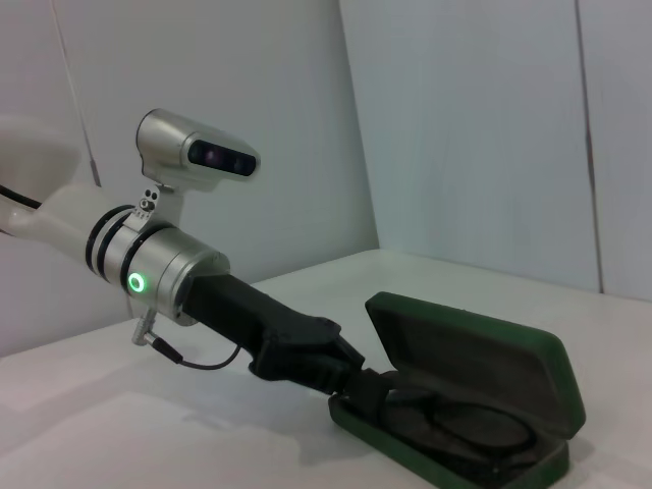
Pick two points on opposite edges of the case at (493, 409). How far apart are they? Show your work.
Real size ≈ 13.2 cm
Edge pixels: (360, 376), (577, 430)
Size in the image = √((577 - 360)² + (430 - 376)²) = 224 px
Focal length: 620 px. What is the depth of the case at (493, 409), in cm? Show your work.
Distance = focal length · real size / size in the image = 620 · 13.2 / 224 = 36.5 cm
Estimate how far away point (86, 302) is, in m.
0.773
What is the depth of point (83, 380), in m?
0.615
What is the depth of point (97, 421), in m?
0.523
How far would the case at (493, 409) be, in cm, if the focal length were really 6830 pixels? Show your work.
Distance = focal length · real size / size in the image = 6830 · 13.2 / 224 = 402.5 cm
